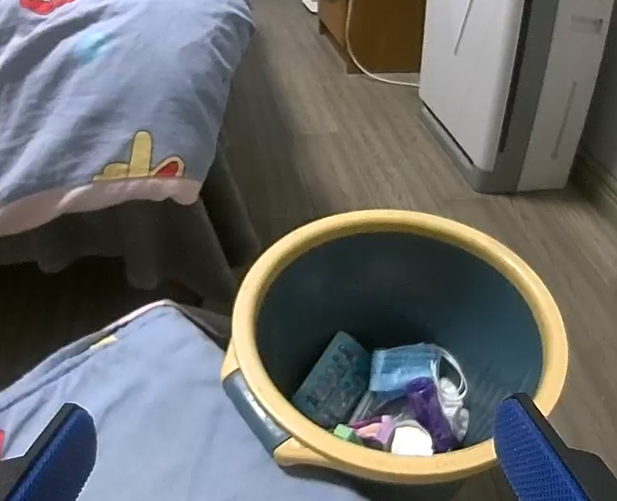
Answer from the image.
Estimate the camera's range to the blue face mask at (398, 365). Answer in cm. I'd estimate 50.9 cm.
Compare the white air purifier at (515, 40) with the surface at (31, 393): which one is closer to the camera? The surface at (31, 393) is nearer.
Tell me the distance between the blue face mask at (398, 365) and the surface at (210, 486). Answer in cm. Straight line: 26.9 cm.
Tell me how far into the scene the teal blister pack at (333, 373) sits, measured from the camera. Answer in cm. I'd estimate 51.7 cm.
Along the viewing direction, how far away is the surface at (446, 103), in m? Looks like 1.043 m.
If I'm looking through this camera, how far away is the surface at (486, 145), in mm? I'd estimate 907 mm.
